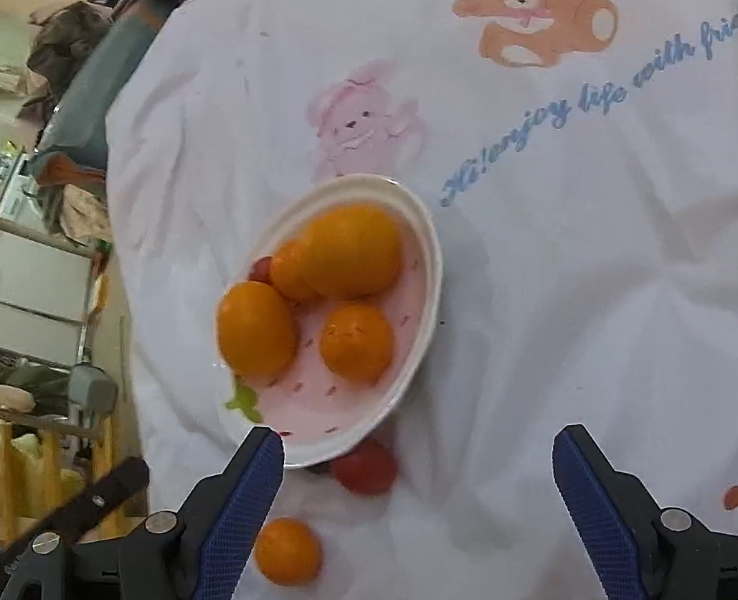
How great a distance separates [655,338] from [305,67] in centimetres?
40.5

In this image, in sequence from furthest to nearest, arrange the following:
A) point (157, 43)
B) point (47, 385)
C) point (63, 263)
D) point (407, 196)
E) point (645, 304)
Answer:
1. point (63, 263)
2. point (47, 385)
3. point (157, 43)
4. point (407, 196)
5. point (645, 304)

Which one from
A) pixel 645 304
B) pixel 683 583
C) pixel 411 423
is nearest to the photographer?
pixel 683 583

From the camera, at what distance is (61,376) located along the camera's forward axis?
1927mm

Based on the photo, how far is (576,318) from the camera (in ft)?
0.615

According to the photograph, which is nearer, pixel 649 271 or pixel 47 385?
pixel 649 271

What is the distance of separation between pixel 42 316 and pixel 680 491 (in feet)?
9.125

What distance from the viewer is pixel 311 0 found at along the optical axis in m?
0.453

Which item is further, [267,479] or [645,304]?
[645,304]

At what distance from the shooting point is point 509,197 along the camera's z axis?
225 millimetres

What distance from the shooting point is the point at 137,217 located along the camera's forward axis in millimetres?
499

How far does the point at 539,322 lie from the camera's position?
0.644 ft

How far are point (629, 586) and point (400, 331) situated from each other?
7.95 inches

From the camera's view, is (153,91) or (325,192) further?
(153,91)

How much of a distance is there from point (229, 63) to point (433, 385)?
0.535 meters

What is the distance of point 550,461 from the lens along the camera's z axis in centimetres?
17.3

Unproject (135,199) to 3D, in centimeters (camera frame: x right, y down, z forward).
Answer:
(-30.2, -13.0, 50.4)

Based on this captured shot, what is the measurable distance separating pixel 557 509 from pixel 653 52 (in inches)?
9.95

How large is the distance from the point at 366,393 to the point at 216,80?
0.507m

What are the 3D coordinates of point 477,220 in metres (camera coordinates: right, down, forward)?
(0.060, -0.044, 0.238)

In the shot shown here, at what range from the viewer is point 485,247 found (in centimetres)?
22.9

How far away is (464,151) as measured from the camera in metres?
0.257

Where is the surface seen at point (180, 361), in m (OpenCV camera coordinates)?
(-0.168, 0.052, 0.365)
